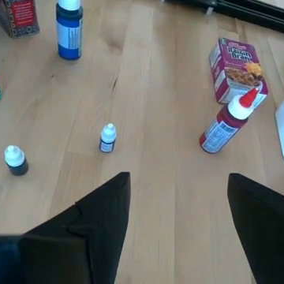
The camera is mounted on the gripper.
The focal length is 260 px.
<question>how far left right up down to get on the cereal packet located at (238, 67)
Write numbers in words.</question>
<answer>Twelve centimetres to the right, two centimetres up.</answer>
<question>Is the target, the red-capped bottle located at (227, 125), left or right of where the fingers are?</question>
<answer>Right.</answer>
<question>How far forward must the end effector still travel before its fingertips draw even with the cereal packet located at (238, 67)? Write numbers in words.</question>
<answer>Thirty-five centimetres.</answer>
